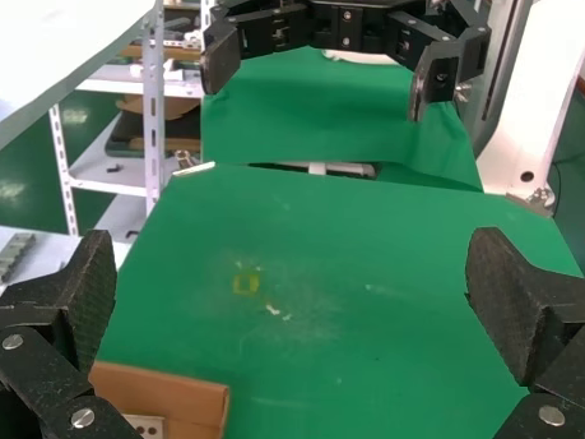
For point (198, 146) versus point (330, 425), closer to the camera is point (330, 425).
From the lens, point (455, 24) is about 0.300 metres away.
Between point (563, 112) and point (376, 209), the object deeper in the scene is point (563, 112).
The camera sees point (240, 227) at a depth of 0.787 metres.
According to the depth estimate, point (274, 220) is 0.811 metres from the camera.
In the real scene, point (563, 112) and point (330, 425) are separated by 1.711 metres, point to point.
